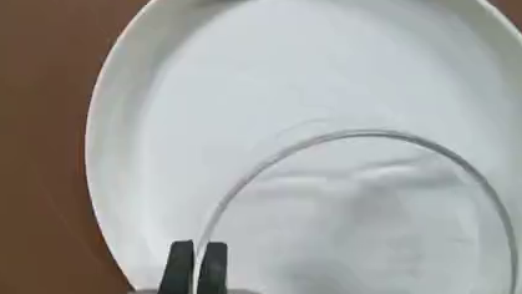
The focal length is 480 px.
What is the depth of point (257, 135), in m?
0.198
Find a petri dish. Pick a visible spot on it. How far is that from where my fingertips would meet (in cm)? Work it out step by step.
Where the fingertips would meet: pixel (201, 265), depth ≈ 15.6 cm
Petri dish: pixel (374, 226), depth ≈ 19.3 cm
Ahead = object depth - fingertip depth = 19.3 - 15.6 = 3.7 cm
Right of the fingertips ≈ 6.7 cm
Down from the fingertips ≈ -0.3 cm
Straight-line distance = sqrt(ahead^2 + right^2 + down^2) = sqrt(3.7^2 + 6.7^2 + (-0.3)^2) = 7.7 cm
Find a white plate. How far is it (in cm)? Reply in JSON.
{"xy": [278, 37], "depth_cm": 18.6}
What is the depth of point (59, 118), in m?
0.226
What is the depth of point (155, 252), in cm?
21.7
